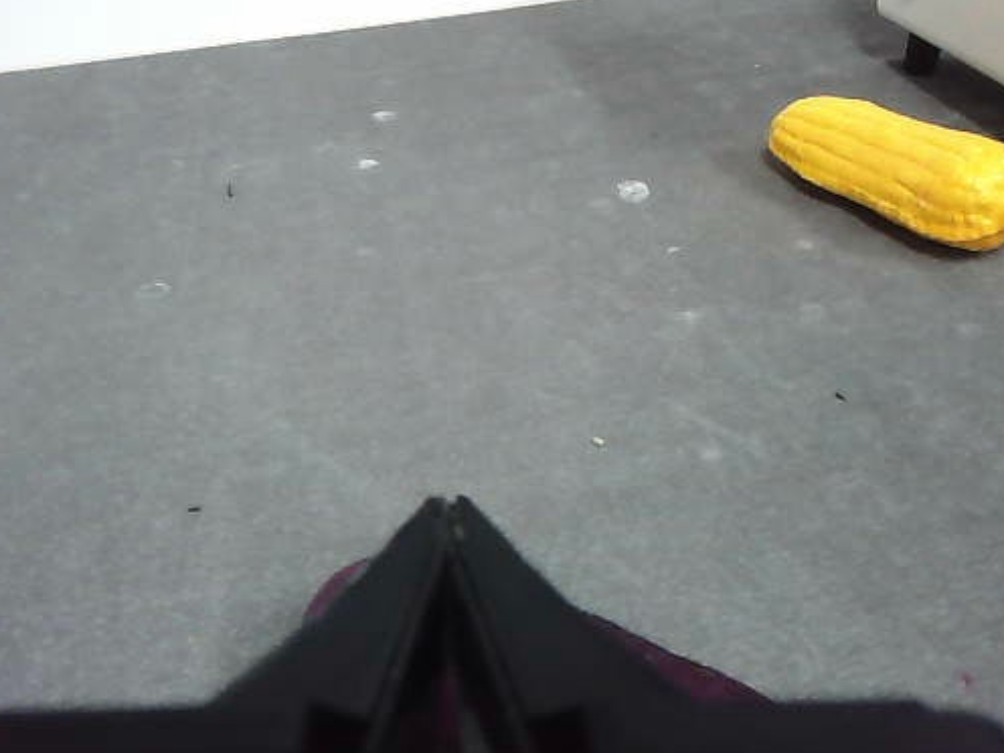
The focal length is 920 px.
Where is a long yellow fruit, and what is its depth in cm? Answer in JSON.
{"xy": [954, 187], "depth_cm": 36.1}
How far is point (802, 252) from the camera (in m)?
0.39
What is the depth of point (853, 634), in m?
0.24
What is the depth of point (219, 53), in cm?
69.2
